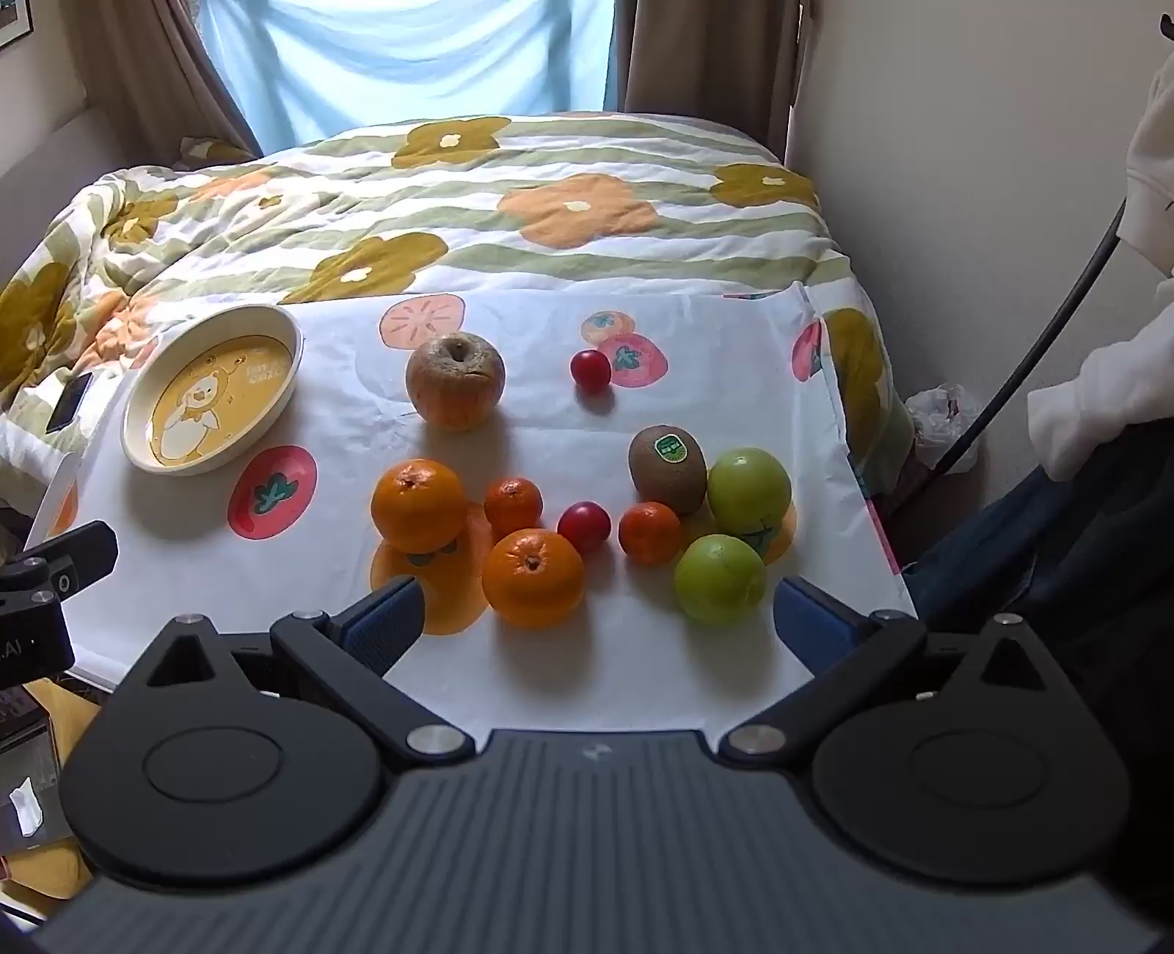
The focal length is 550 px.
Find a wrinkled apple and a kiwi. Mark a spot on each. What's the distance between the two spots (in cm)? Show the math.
Wrinkled apple: pixel (456, 380), depth ≈ 35.3 cm
Kiwi: pixel (666, 468), depth ≈ 34.2 cm
Difference in the image plane ≈ 14.9 cm
Depth difference = 35.3 - 34.2 = 1.1 cm
Total distance = √(difference in the image plane² + depth difference²) = √(14.9² + 1.1²) = 14.9 cm
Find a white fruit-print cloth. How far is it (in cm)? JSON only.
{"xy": [353, 412], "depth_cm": 40.9}
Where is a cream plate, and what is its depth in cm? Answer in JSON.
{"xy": [213, 390], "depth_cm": 41.5}
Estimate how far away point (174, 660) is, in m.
0.066
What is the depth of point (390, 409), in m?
0.410
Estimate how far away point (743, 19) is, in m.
1.083
